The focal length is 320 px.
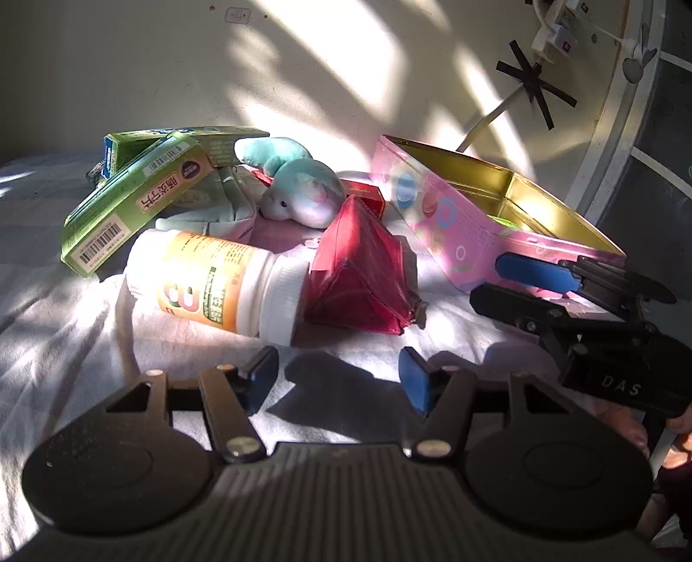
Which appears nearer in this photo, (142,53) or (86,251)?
(86,251)

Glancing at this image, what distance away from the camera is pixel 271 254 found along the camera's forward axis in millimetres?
178

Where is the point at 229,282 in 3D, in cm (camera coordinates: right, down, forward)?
(-5.5, 0.2, 16.0)

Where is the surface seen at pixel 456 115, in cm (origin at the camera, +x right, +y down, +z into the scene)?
(20.5, -28.0, 47.8)

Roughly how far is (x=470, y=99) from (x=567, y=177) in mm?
349

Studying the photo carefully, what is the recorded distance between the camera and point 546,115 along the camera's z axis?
1.605ft

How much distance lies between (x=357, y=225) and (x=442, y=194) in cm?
12.8

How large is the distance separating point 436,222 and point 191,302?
244 millimetres

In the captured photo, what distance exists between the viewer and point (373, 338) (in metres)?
0.214

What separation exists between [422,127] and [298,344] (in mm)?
445

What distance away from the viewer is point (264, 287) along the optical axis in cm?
16.3

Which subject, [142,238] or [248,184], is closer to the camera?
[142,238]

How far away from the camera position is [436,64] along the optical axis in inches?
16.34

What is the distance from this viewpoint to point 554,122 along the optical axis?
502 mm

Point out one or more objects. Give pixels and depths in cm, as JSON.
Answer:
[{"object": "bottle", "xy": [212, 283], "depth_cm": 16.0}]

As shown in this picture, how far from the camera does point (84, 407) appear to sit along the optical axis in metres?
0.121

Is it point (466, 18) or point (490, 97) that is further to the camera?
point (490, 97)

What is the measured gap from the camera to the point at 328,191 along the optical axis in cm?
26.8
